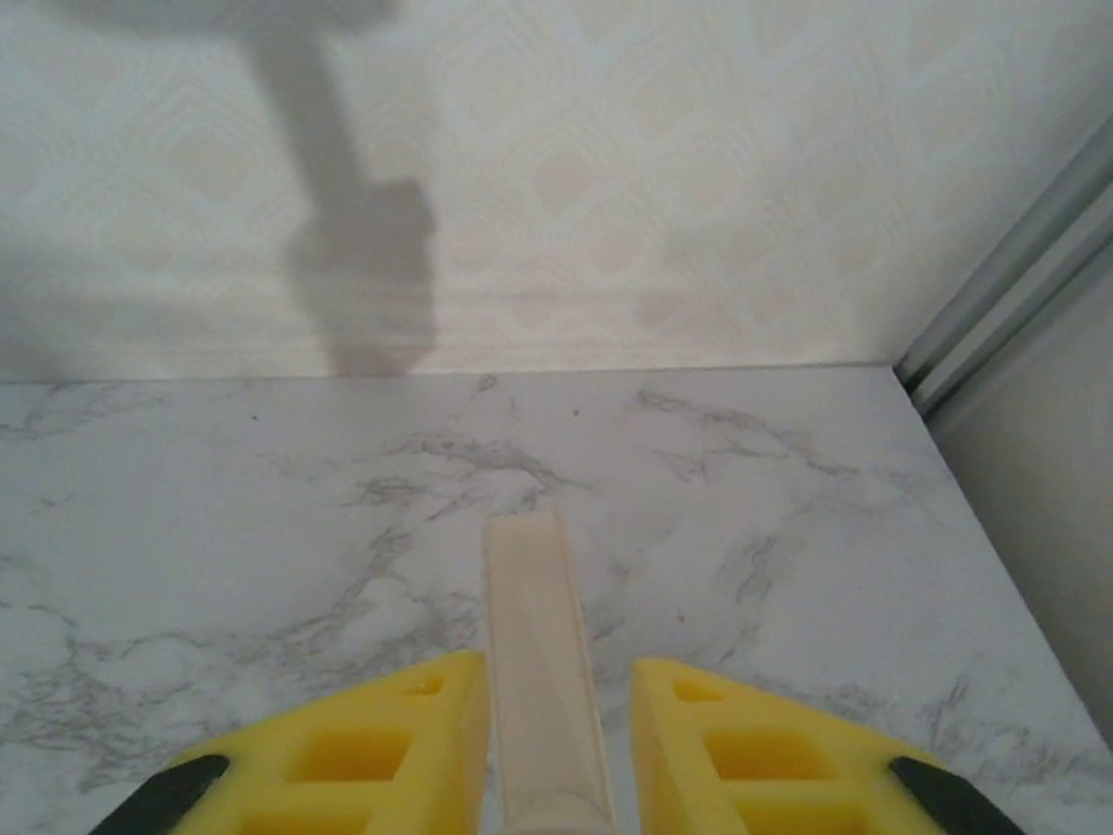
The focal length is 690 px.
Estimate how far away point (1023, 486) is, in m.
0.365
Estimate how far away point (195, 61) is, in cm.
20.8
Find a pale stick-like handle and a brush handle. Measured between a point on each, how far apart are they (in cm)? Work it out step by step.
Pale stick-like handle: pixel (541, 609), depth ≈ 9.2 cm
Brush handle: pixel (543, 661), depth ≈ 8.8 cm
Offset in the image plane ≈ 0.6 cm
Depth offset = 9.2 - 8.8 = 0.4 cm
Distance = sqrt(offset in the image plane^2 + depth offset^2) = sqrt(0.6^2 + 0.4^2) = 0.7 cm
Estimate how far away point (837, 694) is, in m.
0.294
